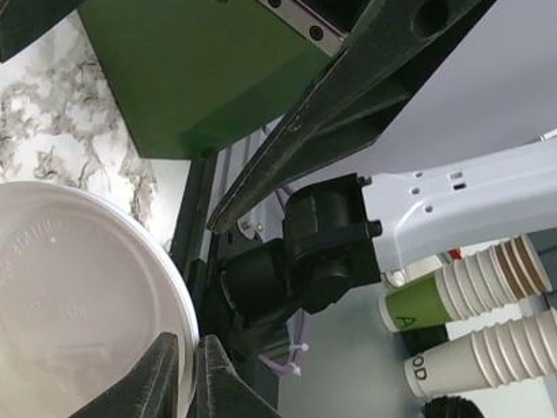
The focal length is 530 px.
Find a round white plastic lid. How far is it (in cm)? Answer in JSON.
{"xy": [50, 289], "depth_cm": 16.5}
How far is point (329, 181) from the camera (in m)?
0.425
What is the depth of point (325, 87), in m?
0.146
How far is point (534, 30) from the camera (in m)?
0.585
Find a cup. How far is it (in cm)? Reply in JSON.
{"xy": [530, 346], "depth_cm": 70.4}
